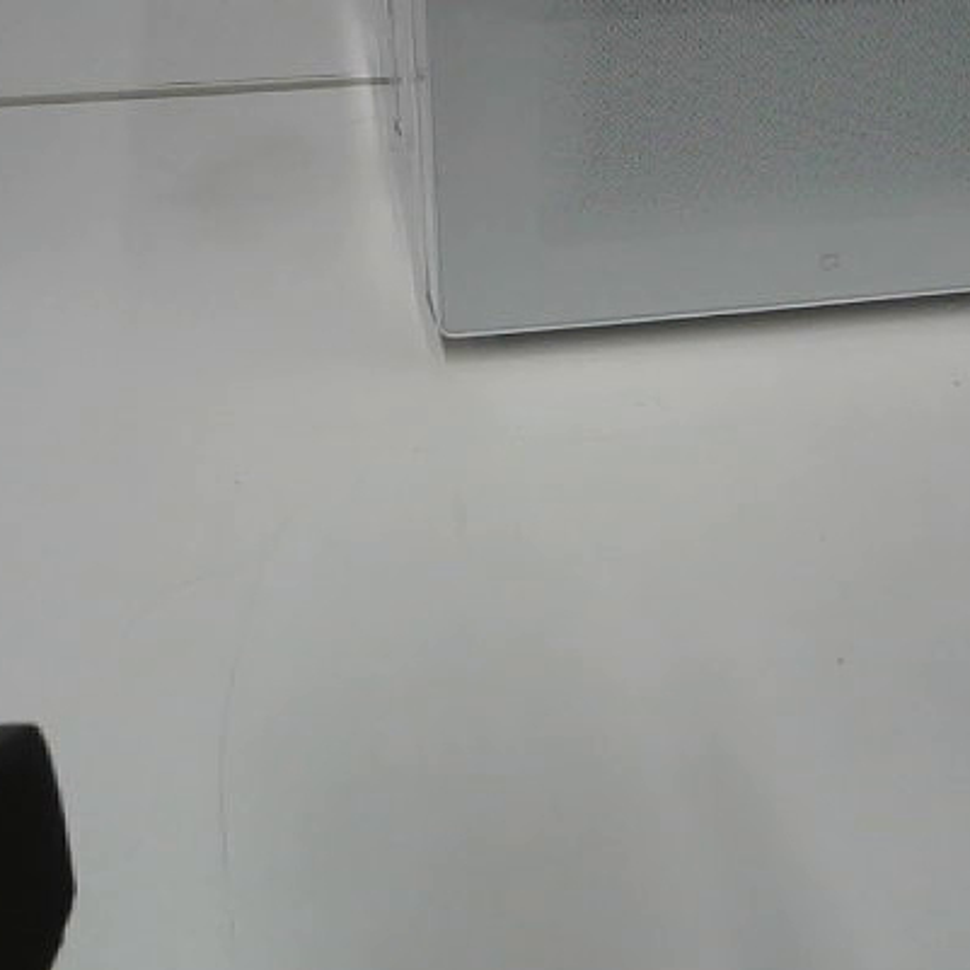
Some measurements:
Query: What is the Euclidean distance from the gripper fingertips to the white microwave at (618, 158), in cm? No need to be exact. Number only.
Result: 35
